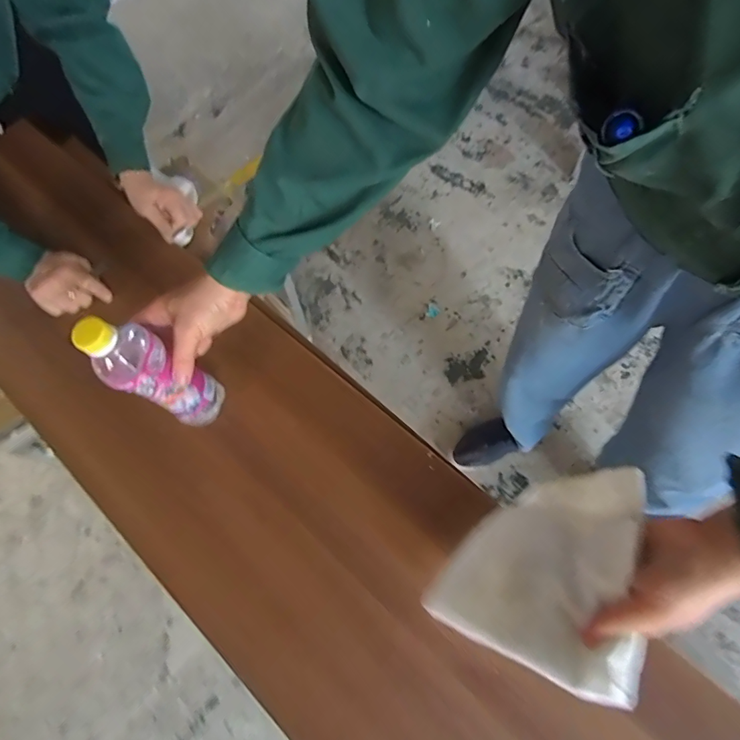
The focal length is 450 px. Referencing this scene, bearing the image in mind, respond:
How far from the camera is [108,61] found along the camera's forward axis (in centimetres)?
64.3

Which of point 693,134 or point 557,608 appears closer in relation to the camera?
point 693,134

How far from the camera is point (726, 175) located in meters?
0.245

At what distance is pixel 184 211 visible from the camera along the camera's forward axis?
67.7 centimetres

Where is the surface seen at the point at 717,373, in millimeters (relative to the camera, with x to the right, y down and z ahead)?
(381, 4, 490)

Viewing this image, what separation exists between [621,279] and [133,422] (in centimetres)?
62.8

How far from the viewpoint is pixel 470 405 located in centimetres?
122.9

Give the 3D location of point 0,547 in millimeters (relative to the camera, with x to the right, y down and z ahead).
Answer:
(-904, 434, 1094)

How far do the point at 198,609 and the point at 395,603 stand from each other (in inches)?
10.31

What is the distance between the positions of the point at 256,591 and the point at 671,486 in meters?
0.655

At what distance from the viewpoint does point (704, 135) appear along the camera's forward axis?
231 millimetres

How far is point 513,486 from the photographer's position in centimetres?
112.1

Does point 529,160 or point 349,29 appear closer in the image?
point 349,29

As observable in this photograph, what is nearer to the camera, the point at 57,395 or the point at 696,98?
the point at 696,98

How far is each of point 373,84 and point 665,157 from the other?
0.196m

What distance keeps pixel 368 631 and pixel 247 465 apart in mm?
274

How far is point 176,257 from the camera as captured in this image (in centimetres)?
70.4

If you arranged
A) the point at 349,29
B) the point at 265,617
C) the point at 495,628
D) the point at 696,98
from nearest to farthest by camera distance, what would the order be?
the point at 696,98 < the point at 349,29 < the point at 495,628 < the point at 265,617

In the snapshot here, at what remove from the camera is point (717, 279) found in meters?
0.398

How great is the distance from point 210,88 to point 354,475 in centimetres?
189.6

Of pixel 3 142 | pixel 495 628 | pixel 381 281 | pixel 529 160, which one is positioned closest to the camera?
pixel 495 628

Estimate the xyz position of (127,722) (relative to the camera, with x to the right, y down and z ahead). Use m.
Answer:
(-0.517, 0.749, 0.951)

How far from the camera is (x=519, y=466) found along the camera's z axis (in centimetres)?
115.1
